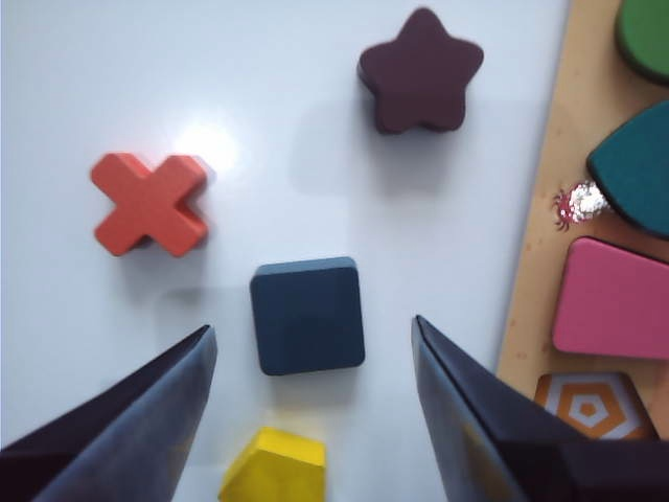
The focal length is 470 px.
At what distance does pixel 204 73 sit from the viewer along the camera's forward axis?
0.131 metres

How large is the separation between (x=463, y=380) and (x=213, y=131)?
0.096m

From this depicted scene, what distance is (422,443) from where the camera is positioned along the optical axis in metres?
0.157

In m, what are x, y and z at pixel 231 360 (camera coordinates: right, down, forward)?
(-0.034, 0.035, 0.150)

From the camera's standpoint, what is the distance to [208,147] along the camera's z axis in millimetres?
136

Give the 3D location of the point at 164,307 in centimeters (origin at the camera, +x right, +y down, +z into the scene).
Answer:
(-5.4, 1.8, 14.6)

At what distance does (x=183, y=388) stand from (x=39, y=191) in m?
0.086

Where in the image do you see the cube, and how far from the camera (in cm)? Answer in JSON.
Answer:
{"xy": [307, 315], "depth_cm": 13.4}

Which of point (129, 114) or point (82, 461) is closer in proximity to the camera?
point (82, 461)

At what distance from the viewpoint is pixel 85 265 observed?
5.62 inches

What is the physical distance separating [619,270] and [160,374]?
116 mm

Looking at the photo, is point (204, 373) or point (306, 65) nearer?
point (204, 373)

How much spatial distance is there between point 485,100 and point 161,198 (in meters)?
0.093

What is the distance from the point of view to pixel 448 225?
0.140 meters

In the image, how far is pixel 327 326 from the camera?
0.135m

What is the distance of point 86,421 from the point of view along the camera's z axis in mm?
69

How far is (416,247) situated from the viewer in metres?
0.142

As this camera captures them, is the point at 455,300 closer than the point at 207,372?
No
